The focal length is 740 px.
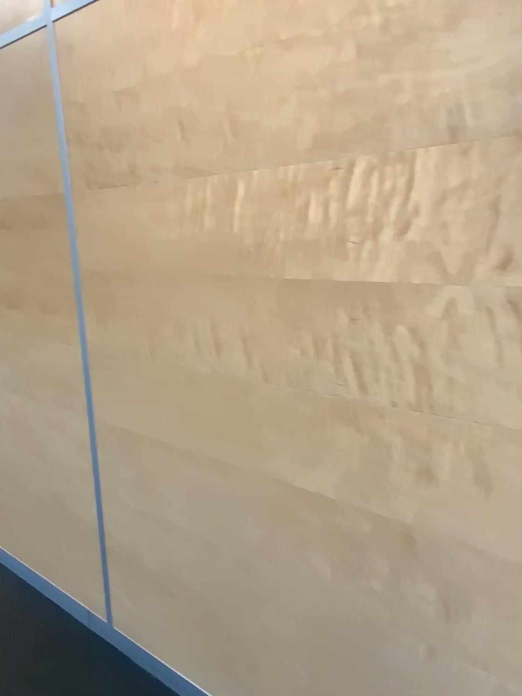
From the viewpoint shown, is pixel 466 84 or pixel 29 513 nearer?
pixel 466 84

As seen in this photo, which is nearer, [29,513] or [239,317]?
[239,317]

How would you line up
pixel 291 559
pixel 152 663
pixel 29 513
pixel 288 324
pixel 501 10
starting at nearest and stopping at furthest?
pixel 501 10 → pixel 288 324 → pixel 291 559 → pixel 152 663 → pixel 29 513

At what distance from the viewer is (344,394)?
1.59 meters

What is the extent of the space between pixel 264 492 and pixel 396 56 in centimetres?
104

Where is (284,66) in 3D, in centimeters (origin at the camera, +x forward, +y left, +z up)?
(157, -5, 59)

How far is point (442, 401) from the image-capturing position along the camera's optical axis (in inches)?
55.5

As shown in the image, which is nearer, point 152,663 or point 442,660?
point 442,660

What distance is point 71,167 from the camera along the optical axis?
7.51 feet

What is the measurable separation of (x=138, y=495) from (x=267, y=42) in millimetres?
1387

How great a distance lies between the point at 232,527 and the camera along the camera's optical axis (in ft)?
6.47

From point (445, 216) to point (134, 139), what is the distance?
101cm

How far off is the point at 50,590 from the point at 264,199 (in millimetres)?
1988

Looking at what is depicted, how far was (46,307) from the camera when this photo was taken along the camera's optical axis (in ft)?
8.48

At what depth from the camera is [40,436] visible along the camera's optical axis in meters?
2.79

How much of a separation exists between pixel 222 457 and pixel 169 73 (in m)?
0.99

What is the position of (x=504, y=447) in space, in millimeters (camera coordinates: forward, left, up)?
(1323, -433, -176)

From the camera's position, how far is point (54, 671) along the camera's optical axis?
242 centimetres

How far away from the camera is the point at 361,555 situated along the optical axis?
1628 mm

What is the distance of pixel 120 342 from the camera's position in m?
2.25

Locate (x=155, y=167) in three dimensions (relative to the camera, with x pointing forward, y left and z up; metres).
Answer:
(1.97, 0.28, 0.48)

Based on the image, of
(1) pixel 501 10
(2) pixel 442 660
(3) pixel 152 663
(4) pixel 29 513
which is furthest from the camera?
(4) pixel 29 513

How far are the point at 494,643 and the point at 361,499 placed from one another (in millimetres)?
378
